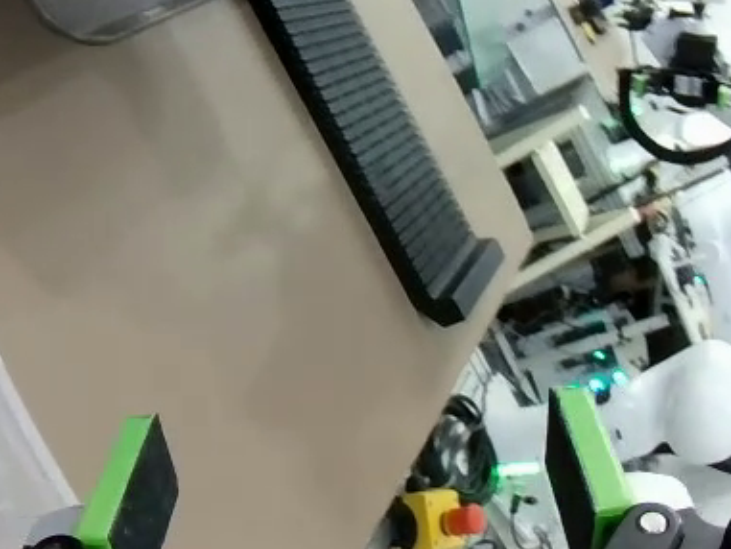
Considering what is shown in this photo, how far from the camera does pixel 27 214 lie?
0.404 metres

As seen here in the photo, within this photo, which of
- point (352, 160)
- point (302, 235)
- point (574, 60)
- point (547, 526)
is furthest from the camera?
point (574, 60)

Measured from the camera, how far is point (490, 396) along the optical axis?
1072mm

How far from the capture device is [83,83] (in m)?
0.472

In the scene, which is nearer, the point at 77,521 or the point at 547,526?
the point at 77,521

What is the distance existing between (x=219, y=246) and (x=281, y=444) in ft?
0.532

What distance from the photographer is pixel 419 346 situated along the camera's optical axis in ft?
2.400

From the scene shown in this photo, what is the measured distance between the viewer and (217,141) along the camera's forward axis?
57.6cm

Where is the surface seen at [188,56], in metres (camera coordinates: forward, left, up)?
(0.578, 0.155, 0.191)

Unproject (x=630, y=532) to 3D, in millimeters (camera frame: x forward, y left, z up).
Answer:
(101, -42, -42)

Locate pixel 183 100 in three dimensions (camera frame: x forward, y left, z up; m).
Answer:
(0.557, 0.153, 0.145)

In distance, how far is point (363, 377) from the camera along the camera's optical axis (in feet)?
2.090

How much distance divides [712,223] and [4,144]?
8.759 feet

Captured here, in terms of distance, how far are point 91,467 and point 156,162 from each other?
0.780 feet

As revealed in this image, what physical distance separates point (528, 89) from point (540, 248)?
1.651 m

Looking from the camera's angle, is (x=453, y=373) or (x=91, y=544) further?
(x=453, y=373)

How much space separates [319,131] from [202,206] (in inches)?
8.29

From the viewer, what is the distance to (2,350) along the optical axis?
0.364 m

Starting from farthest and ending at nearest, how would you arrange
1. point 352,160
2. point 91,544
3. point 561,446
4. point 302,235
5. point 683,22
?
point 683,22
point 352,160
point 302,235
point 561,446
point 91,544

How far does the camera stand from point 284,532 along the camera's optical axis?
0.498 meters

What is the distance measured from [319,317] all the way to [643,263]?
2.369 m

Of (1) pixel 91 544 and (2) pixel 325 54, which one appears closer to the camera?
(1) pixel 91 544

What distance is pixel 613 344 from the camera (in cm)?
284.9
